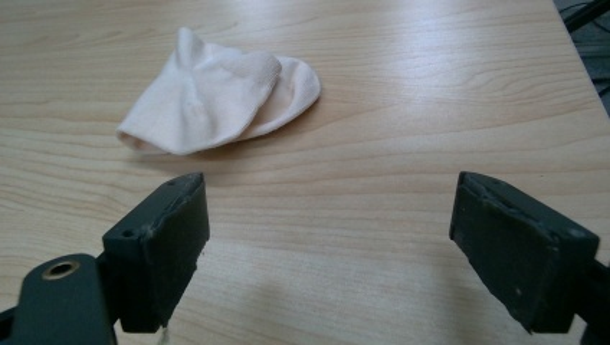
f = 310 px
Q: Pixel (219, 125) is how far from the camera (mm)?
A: Approx. 150 mm
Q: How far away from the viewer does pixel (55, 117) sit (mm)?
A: Approx. 214 mm
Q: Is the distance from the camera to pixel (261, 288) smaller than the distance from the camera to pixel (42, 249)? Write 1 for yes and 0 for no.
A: 1
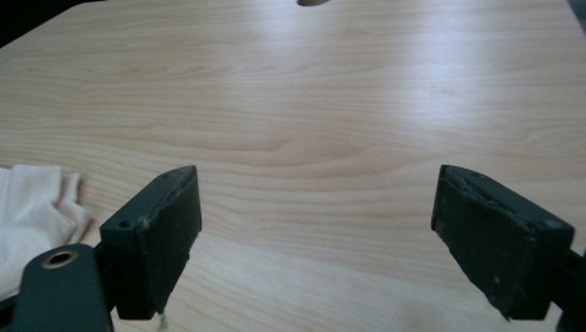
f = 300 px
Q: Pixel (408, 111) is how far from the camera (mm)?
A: Approx. 213 mm
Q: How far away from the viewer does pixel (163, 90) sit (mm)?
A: Approx. 307 mm
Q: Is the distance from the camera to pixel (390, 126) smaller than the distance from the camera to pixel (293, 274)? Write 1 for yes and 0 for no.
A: 0
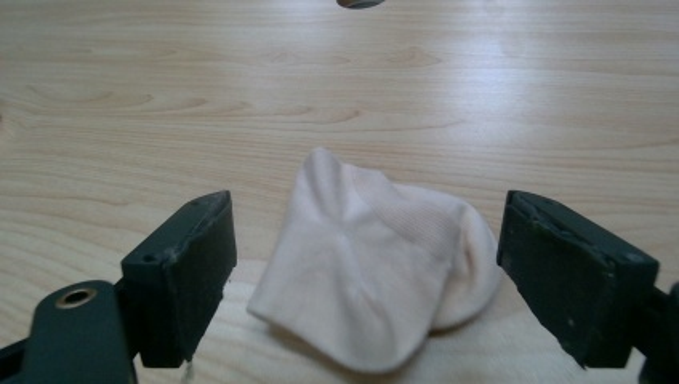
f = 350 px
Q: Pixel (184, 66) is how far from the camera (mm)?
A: Approx. 292 mm
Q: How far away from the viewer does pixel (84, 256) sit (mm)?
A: Approx. 186 mm
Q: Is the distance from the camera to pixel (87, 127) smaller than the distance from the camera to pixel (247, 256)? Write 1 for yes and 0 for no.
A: 0
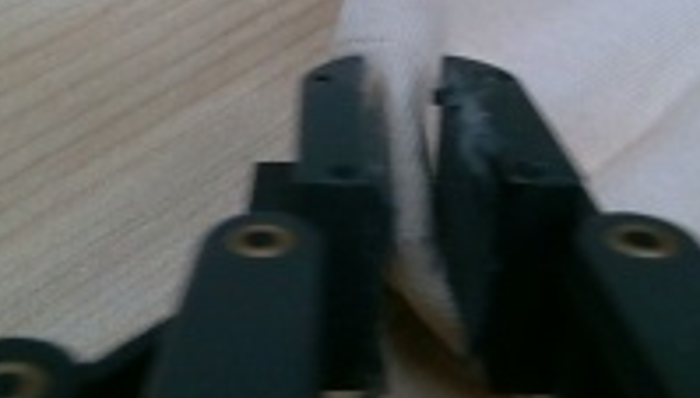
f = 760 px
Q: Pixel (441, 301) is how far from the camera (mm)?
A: Approx. 91 mm
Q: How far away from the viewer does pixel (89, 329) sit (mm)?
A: Approx. 104 mm
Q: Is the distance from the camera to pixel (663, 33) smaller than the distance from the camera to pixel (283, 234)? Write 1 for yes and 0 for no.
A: 0
